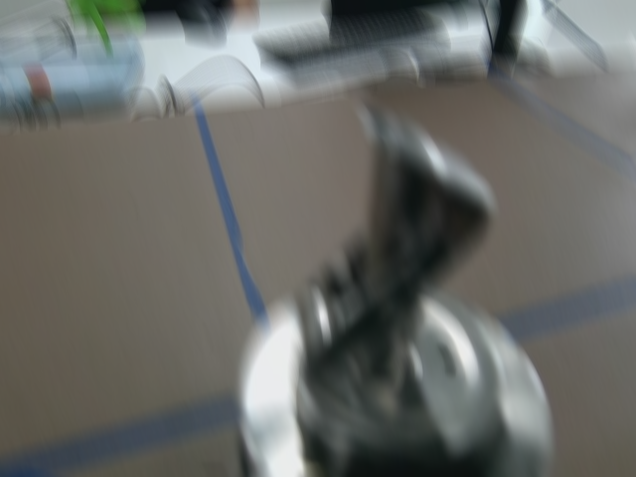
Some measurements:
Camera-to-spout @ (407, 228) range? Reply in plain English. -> Roughly 0.145 m from the viewpoint.
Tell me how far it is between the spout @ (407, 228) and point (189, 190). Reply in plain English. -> roughly 0.300 m
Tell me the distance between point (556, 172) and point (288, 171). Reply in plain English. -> About 0.263 m.
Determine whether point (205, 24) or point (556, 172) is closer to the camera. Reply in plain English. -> Point (556, 172) is in front.
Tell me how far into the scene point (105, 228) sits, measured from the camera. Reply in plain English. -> It's roughly 0.362 m from the lens.
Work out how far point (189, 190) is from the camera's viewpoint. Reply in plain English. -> About 0.406 m.
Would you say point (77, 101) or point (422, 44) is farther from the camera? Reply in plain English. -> Point (422, 44) is the farther one.
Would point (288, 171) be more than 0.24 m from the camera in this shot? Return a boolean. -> True
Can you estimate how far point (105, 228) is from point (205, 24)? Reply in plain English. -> Roughly 0.846 m.
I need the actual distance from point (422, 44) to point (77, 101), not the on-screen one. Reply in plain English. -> Around 0.725 m.
